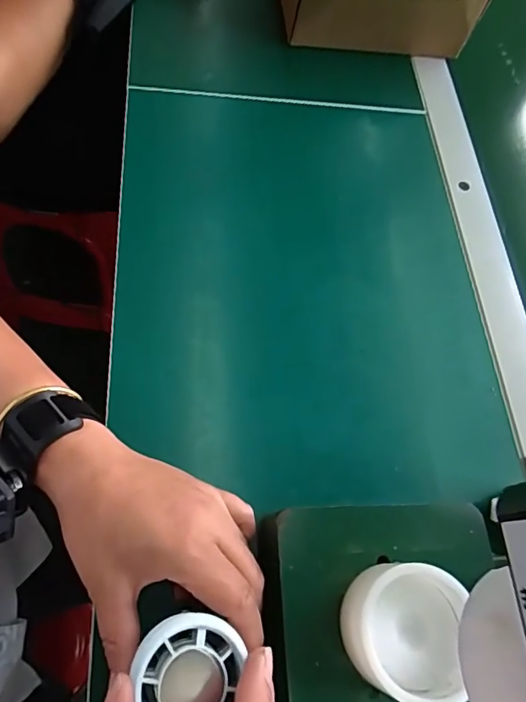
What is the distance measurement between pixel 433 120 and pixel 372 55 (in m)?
0.109

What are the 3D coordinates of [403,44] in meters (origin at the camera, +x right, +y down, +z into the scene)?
(0.149, -0.327, 0.527)

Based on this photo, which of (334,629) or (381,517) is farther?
(381,517)

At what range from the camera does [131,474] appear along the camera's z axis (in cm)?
24.8

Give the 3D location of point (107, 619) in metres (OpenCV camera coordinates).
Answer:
(-0.078, 0.133, 0.225)

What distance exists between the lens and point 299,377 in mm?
351

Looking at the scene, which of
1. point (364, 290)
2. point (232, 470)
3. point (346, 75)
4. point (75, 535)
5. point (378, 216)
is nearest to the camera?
point (75, 535)

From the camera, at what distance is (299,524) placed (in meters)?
0.261

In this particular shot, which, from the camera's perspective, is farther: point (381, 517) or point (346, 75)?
point (346, 75)

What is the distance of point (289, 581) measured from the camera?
24.9cm

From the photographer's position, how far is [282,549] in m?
0.254

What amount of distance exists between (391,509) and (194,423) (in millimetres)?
136

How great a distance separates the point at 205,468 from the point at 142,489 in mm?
73

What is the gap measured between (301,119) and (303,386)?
0.285 m

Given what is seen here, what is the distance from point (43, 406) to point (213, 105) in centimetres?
34.0

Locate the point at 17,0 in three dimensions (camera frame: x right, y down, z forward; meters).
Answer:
(-0.244, -0.345, 0.457)

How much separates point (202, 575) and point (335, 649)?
0.082 metres

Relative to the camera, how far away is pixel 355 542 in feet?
0.863

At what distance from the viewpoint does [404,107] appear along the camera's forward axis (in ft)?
1.655

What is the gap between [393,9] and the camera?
48.5 cm

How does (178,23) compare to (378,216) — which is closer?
(378,216)

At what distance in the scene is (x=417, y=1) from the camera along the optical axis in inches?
18.96

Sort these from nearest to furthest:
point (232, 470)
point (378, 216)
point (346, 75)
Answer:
point (232, 470)
point (378, 216)
point (346, 75)
